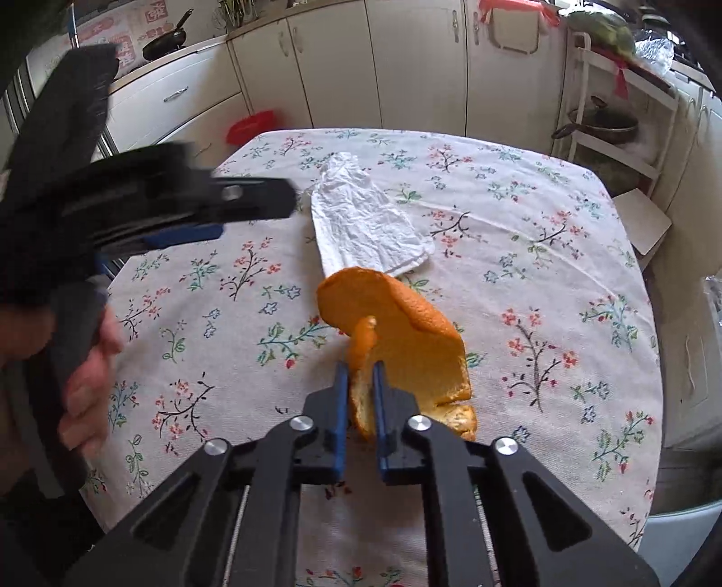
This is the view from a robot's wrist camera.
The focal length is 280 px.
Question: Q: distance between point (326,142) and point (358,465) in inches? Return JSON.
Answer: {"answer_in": 13.4}

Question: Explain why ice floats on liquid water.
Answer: Ice floats because water expands as it freezes, making ice less dense than liquid water.

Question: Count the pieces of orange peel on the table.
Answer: One piece

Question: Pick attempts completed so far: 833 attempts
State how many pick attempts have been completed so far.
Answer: 833 pick attempts have been completed so far.

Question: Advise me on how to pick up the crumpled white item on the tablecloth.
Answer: Pinch it lightly so it doesn't tear.

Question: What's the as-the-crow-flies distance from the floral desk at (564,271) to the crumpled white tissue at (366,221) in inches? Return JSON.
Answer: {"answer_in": 5.8}

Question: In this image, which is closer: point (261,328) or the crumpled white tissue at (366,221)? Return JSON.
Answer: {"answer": "point (261,328)"}

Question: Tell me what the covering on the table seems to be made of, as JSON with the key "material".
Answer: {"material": "fabric"}

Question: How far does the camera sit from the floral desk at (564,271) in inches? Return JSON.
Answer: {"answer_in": 6.1}

